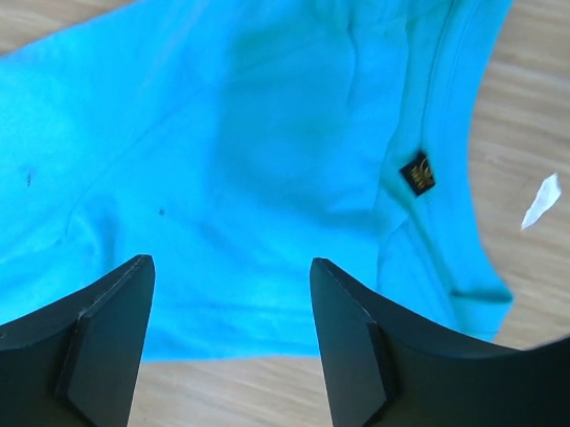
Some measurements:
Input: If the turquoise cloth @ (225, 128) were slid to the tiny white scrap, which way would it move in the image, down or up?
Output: down
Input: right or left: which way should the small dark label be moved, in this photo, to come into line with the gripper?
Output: left
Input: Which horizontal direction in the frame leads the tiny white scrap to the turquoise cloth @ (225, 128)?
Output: left
